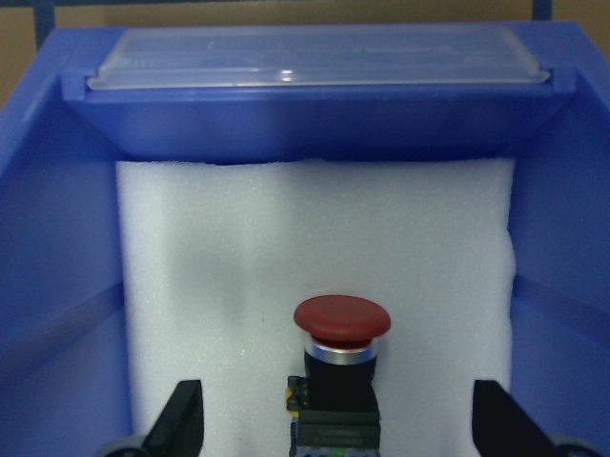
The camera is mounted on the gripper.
- the blue bin seen at (x=67, y=130) offset left or right of the fingertips: 9.6 centimeters left
- tool-frame up/down offset to the red button seen at (x=339, y=321): 2.1 centimeters up
- forward reach from fingertips to the red button seen at (x=339, y=321): 1.3 centimeters
